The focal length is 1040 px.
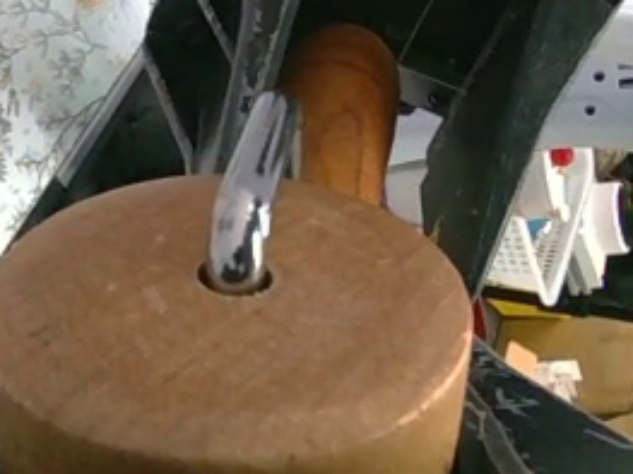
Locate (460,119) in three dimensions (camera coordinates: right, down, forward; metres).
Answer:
(0.032, -0.027, 0.236)

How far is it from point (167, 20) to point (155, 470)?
190 mm

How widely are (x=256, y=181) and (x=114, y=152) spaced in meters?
0.580

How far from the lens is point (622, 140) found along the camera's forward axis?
54.2 centimetres

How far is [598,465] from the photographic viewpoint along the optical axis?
8.2cm

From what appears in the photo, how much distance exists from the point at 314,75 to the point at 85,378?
176 mm

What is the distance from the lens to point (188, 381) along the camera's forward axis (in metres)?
0.073

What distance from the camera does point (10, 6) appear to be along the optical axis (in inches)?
23.50

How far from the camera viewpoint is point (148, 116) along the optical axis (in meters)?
0.669

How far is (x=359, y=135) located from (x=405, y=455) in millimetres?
167

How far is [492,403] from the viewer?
9.7 centimetres

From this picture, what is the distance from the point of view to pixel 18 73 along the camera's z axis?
59.7cm

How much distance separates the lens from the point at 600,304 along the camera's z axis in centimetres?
190.9

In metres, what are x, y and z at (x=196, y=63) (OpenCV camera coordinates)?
(-0.028, -0.040, 0.236)

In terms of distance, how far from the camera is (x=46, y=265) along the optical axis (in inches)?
3.34

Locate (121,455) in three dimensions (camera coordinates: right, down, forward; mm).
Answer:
(-13, 14, 69)
